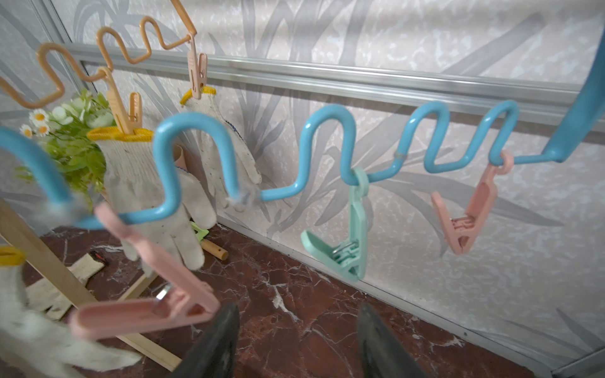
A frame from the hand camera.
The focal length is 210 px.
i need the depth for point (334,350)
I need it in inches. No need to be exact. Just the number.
15
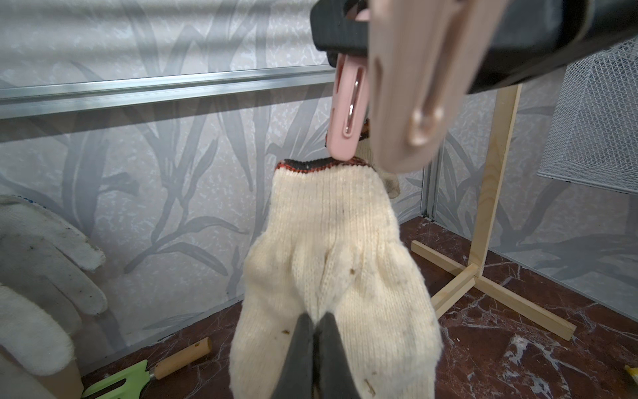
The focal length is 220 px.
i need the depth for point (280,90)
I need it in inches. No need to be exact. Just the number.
17
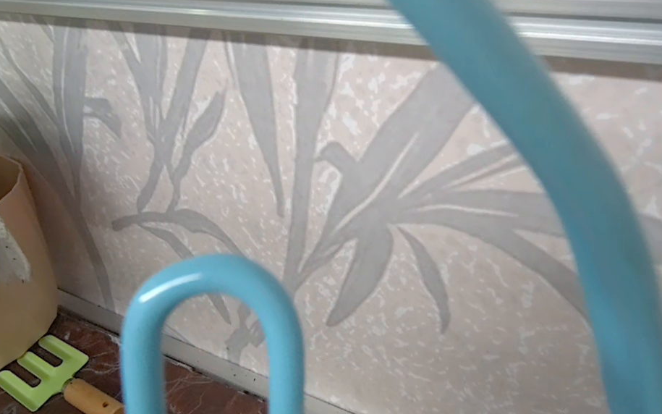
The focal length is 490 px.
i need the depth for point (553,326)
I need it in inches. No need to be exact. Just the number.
14
